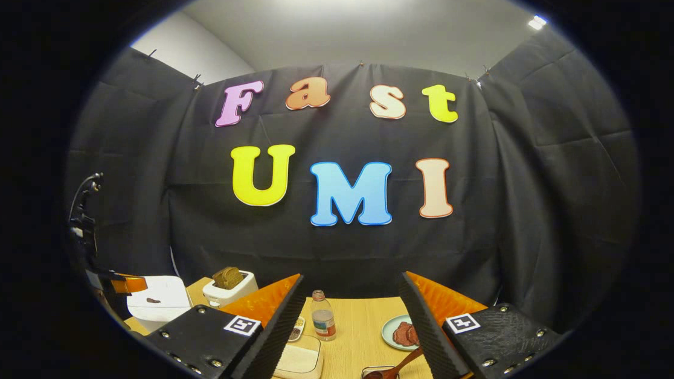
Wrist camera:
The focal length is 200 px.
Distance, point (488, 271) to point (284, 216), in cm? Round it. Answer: About 102 cm
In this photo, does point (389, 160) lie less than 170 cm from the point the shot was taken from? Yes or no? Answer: Yes
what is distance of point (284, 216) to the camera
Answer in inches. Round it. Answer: About 33 in
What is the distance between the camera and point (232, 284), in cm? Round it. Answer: About 50 cm
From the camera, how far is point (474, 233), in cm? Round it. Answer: About 72 cm
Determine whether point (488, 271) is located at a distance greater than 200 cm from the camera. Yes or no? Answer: No
